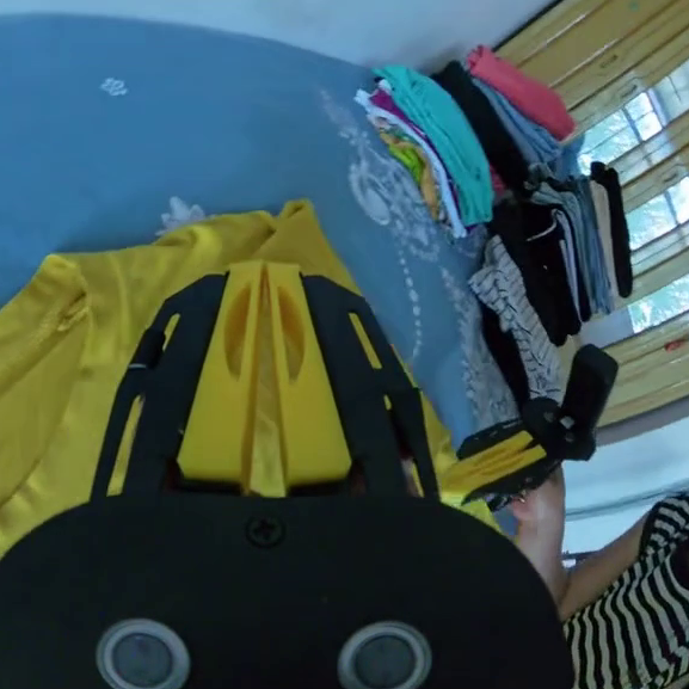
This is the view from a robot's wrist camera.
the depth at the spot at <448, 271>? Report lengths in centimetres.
65
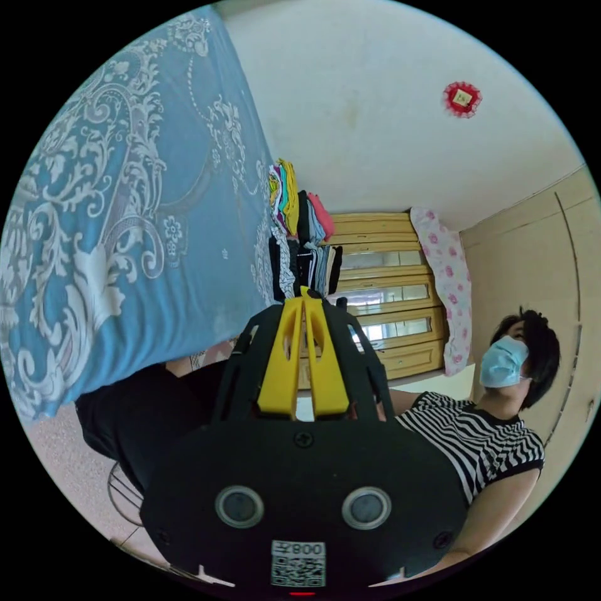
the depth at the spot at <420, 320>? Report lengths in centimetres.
173
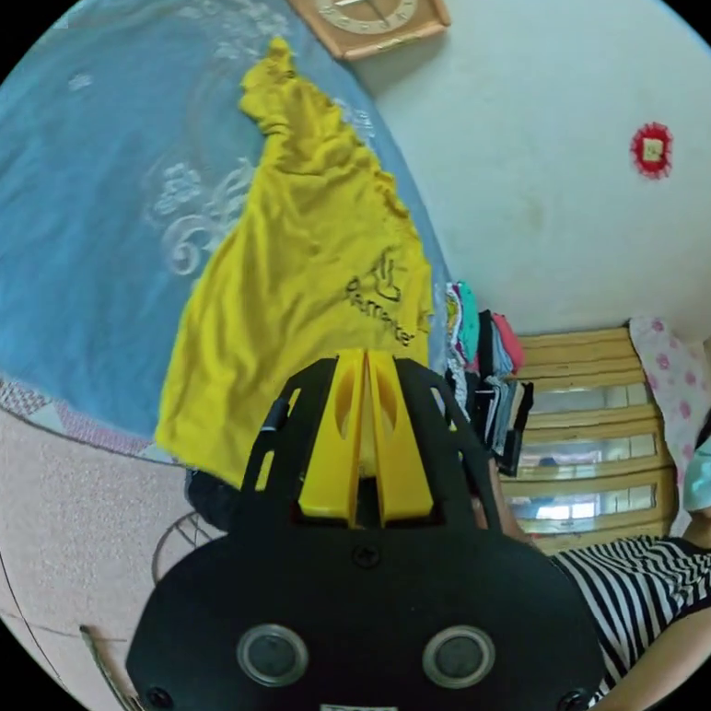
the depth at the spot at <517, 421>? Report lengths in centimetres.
121
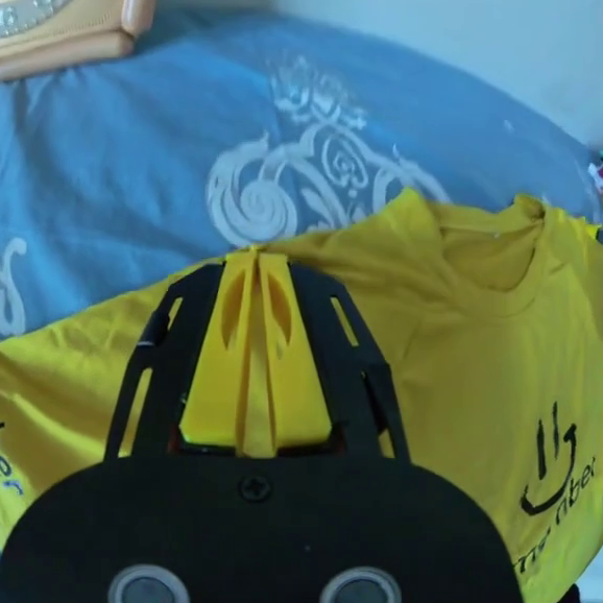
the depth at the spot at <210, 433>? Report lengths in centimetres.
6
